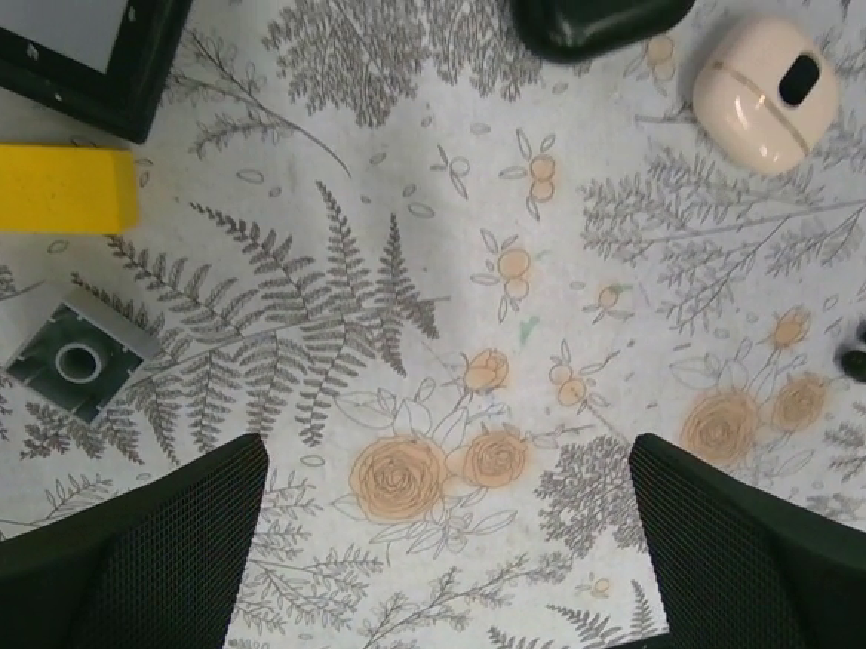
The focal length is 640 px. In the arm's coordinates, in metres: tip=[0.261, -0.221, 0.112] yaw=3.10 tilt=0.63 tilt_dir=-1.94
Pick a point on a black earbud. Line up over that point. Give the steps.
Black earbud: pixel (860, 362)
Spot straight below the gripper: (391, 338)
Gap right in the image ≈ 0.211 m
Gap up in the image ≈ -0.018 m
Image right, in the arm's axes = (cos(yaw), sin(yaw)) = (cos(3.10), sin(3.10)) = (-0.999, 0.042)
Image up, in the arm's axes = (-sin(yaw), cos(yaw)) = (-0.042, -0.999)
Move = gap right × image right + gap up × image up = 0.211 × (-0.999, 0.042) + (-0.018) × (-0.042, -0.999) = (-0.210, 0.027) m
Goal = tip + move = (0.261, -0.221) + (-0.210, 0.027) = (0.051, -0.194) m
Length of the move = √((-0.210)² + 0.027²) = 0.212 m
Lined up before the move (within 0.02 m)? 0.212 ≥ 0.02, so no
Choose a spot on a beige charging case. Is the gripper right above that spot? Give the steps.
Beige charging case: pixel (768, 88)
Spot straight below the gripper: (391, 338)
Gap right in the image ≈ 0.131 m
Gap up in the image ≈ 0.092 m
Image right, in the arm's axes = (cos(yaw), sin(yaw)) = (cos(3.10), sin(3.10)) = (-0.999, 0.042)
Image up, in the arm's axes = (-sin(yaw), cos(yaw)) = (-0.042, -0.999)
Move = gap right × image right + gap up × image up = 0.131 × (-0.999, 0.042) + 0.092 × (-0.042, -0.999) = (-0.135, -0.086) m
Goal = tip + move = (0.261, -0.221) + (-0.135, -0.086) = (0.126, -0.307) m
Length of the move = √((-0.135)² + (-0.086)²) = 0.160 m
Lined up (within 0.02 m)? 0.160 ≥ 0.02, so no
